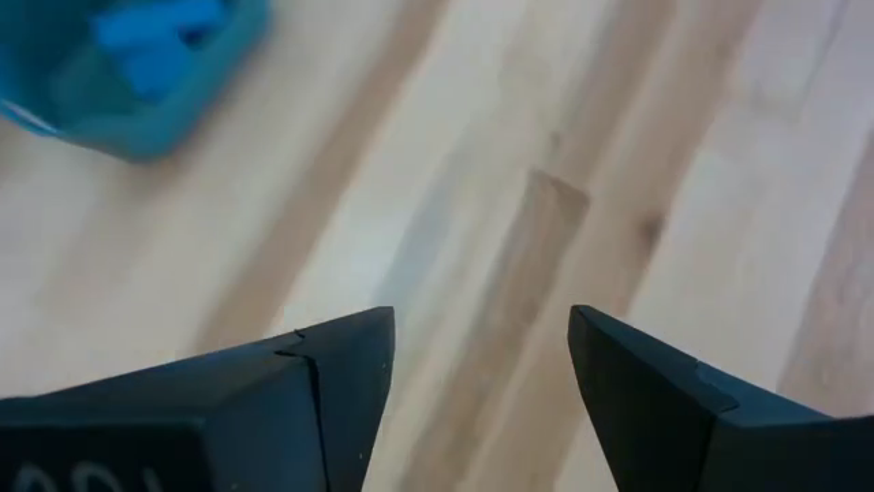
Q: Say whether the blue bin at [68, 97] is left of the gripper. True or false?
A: true
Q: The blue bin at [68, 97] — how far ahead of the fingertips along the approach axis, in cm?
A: 17.8 cm
